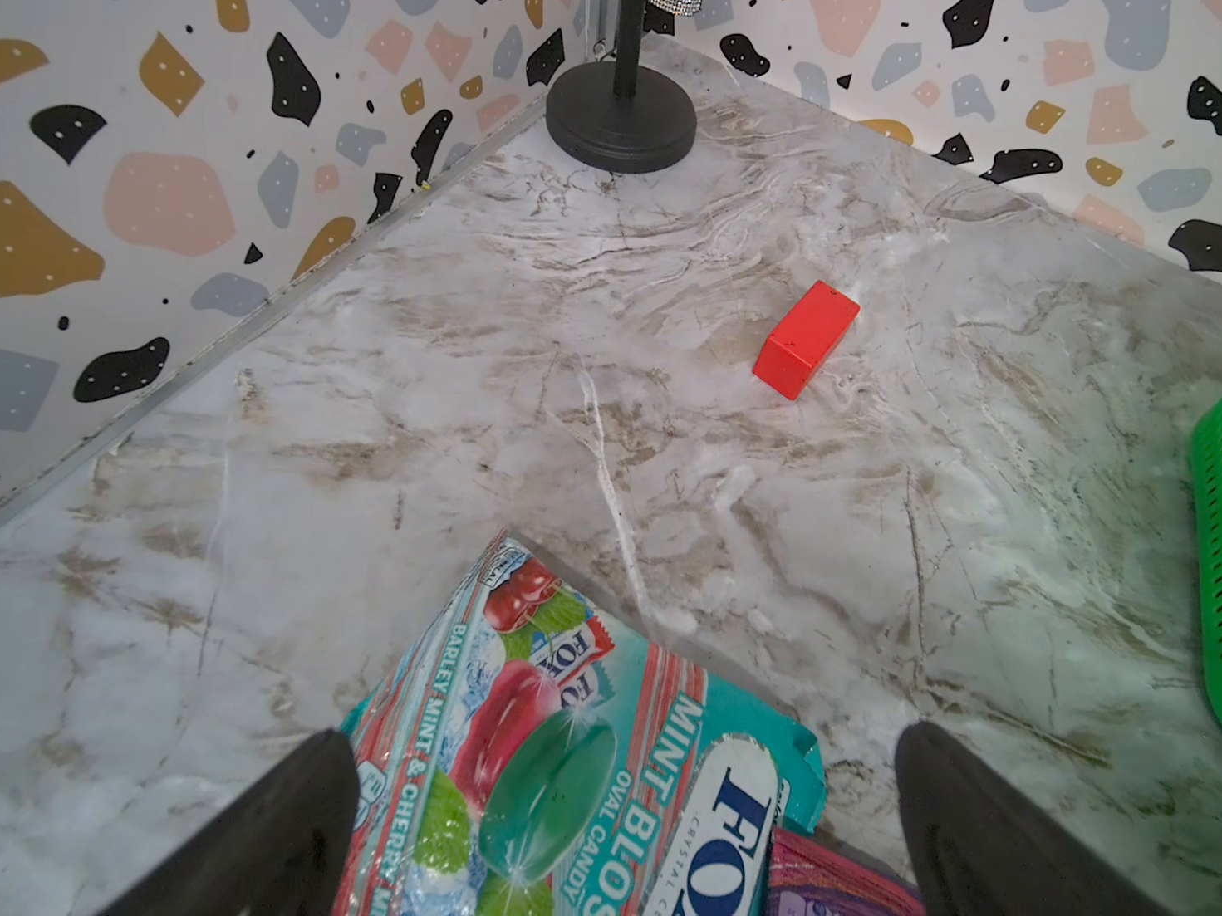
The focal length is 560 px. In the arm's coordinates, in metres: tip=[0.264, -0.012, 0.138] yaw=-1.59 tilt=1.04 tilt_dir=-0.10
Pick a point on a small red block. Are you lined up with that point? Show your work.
Small red block: at (808, 332)
Going straight down, the gripper lands at: (580, 786)
Gap right in the picture ≈ 0.111 m
Gap up in the picture ≈ 0.192 m
Picture right, in the arm's axes = (cos(yaw), sin(yaw)) = (cos(-1.59), sin(-1.59)) = (-0.019, -1.000)
Picture up, in the arm's axes = (-sin(yaw), cos(yaw)) = (1.000, -0.019)
Move = gap right × picture right + gap up × picture up = 0.111 × (-0.019, -1.000) + 0.192 × (1.000, -0.019) = (0.190, -0.115) m
Goal = tip + move = (0.264, -0.012) + (0.190, -0.115) = (0.454, -0.127) m
Length of the move = √(0.190² + (-0.115)²) = 0.222 m
Lined up (within 0.02 m)? 0.222 ≥ 0.02, so no
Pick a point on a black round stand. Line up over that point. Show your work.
Black round stand: at (620, 135)
Going straight down, the gripper lands at: (580, 786)
Gap right in the picture ≈ 0.013 m
Gap up in the picture ≈ 0.359 m
Picture right, in the arm's axes = (cos(yaw), sin(yaw)) = (cos(-1.59), sin(-1.59)) = (-0.019, -1.000)
Picture up, in the arm's axes = (-sin(yaw), cos(yaw)) = (1.000, -0.019)
Move = gap right × picture right + gap up × picture up = 0.013 × (-0.019, -1.000) + 0.359 × (1.000, -0.019) = (0.359, -0.020) m
Goal = tip + move = (0.264, -0.012) + (0.359, -0.020) = (0.623, -0.032) m
Length of the move = √(0.359² + (-0.020)²) = 0.360 m
Lined up before the move (within 0.02 m)? 0.360 ≥ 0.02, so no
